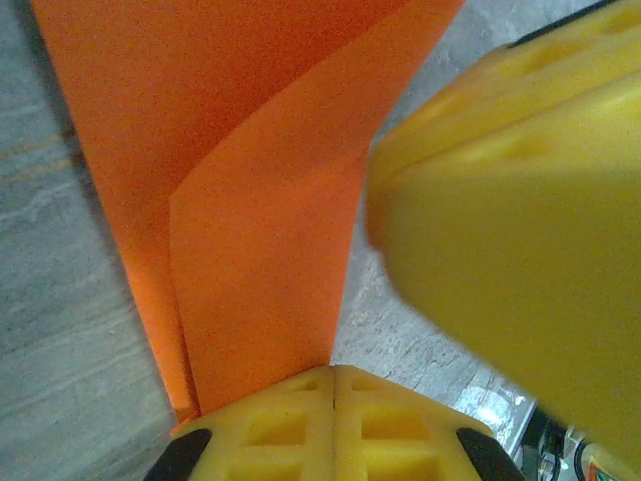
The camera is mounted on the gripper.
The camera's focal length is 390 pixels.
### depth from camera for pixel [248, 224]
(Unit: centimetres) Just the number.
7.0

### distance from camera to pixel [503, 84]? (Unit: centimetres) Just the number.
5.2

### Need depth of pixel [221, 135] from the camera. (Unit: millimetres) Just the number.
64

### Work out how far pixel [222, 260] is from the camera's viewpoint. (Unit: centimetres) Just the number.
6.8

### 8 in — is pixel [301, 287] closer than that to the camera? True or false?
true

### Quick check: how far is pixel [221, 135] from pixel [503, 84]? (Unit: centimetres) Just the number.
4.3

